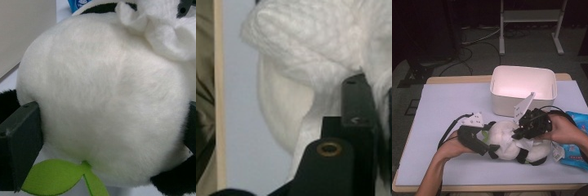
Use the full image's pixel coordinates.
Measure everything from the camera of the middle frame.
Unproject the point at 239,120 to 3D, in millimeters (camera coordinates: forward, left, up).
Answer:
(258, 42, -17)

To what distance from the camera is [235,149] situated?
0.835 feet

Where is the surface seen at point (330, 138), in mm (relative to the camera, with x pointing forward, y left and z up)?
(74, -9, -10)

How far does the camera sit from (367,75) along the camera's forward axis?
0.331 feet

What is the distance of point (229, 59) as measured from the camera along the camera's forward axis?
26.8cm

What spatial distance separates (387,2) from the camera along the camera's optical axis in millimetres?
93

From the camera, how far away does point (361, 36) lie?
102 mm

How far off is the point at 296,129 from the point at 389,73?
0.044 metres

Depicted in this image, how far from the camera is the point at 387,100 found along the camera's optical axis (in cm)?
9.3

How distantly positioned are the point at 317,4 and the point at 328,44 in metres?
0.015

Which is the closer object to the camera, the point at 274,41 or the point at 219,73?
the point at 274,41

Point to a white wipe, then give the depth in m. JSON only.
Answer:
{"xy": [350, 30], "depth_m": 0.103}

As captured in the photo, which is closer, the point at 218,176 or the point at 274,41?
the point at 274,41

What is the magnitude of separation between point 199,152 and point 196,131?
2.5 cm

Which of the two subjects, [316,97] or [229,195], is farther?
[316,97]

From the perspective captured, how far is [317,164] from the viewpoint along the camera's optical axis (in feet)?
0.218

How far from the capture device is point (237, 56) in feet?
0.876

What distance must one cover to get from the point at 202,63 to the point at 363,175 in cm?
32.6
